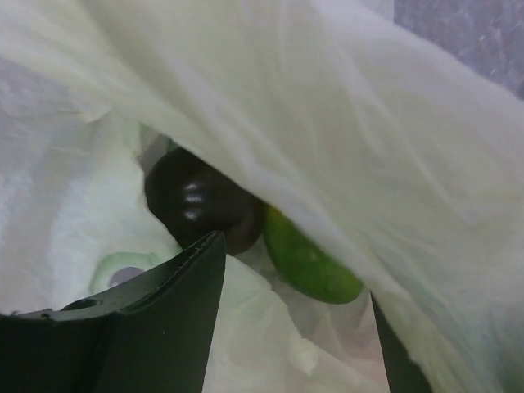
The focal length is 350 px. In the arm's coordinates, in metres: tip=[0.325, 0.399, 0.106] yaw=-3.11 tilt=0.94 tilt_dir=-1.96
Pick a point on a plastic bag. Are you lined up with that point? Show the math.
Plastic bag: pixel (216, 70)
Going straight down, the gripper lands at: (249, 224)
Offset right in the picture ≈ -0.007 m
Offset up in the picture ≈ 0.091 m
Picture right, in the arm's axes = (cos(yaw), sin(yaw)) = (cos(-3.11), sin(-3.11)) = (-1.000, -0.032)
Picture up, in the arm's axes = (-sin(yaw), cos(yaw)) = (0.032, -1.000)
Move = offset right · picture right + offset up · picture up = -0.007 · (-1.000, -0.032) + 0.091 · (0.032, -1.000) = (0.010, -0.091) m
New position = tip + move = (0.325, 0.399) + (0.010, -0.091) = (0.335, 0.308) m
Length of the move = √(0.010² + (-0.091)²) = 0.092 m
Lined up (within 0.02 m)? 0.092 ≥ 0.02, so no
